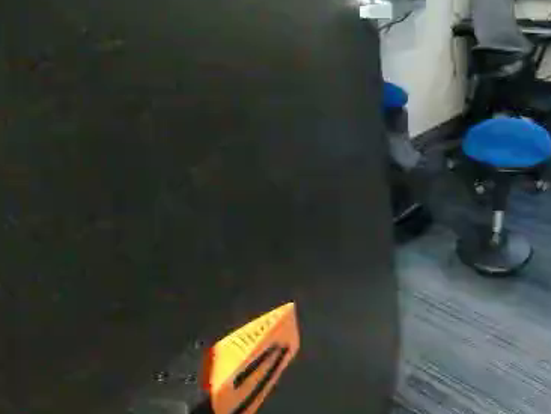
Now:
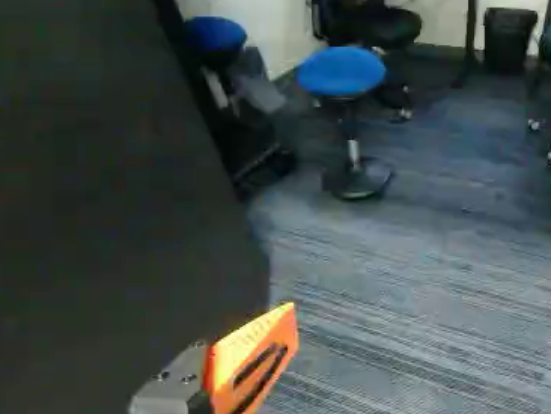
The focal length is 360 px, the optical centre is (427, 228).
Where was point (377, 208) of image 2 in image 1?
[512, 288]
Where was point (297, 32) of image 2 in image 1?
[439, 97]
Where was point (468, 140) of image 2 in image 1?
out of view
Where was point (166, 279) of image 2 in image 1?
[340, 366]
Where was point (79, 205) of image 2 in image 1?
[301, 290]
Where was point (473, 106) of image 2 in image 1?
out of view
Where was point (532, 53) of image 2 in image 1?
out of view
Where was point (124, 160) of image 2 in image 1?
[337, 233]
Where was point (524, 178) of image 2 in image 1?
out of view
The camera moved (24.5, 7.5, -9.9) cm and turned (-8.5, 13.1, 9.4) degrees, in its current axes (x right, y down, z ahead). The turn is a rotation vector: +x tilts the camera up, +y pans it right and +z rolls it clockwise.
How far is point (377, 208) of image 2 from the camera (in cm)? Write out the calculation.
In image 1: (512, 288)
Lens distortion: small
With the camera's turn undone = (512, 288) rotated by (8.5, -13.1, -9.4) degrees = (432, 226)
Disparity in x = 432 - 377 = 55 px
Pixels from centre = 432 - 427 = 5 px
Depth = (focal length * move right - pixels from centre * move ahead) / disparity = (360 * 24.5 - 5 * (-9.9)) / 55 = (8820 - (-49.5)) / 55 = 8869.5 / 55 = 161.3 cm
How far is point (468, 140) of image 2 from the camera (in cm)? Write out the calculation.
In image 1: out of view, so can't triangulate
Depth: about 203.5 cm
